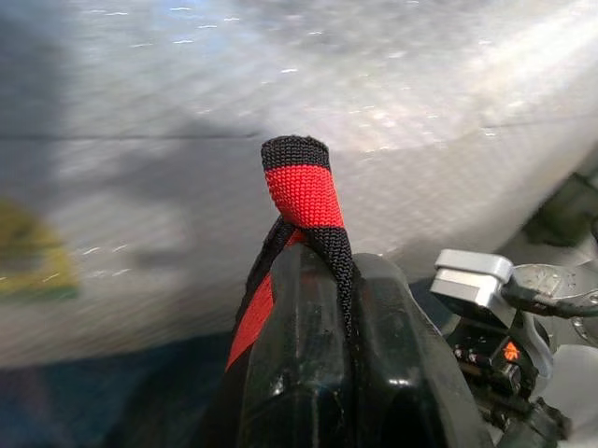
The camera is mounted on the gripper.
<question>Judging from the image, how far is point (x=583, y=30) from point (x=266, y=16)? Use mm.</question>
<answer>~221 mm</answer>
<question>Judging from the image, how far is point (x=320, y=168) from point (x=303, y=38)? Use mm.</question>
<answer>~106 mm</answer>
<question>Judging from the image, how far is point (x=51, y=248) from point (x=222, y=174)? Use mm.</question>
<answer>~92 mm</answer>
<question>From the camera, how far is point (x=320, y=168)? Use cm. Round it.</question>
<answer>9 cm, roughly.</answer>
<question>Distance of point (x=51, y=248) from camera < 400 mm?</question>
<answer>Yes</answer>
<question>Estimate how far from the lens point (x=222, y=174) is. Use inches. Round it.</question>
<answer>It's roughly 7 in from the lens.</answer>
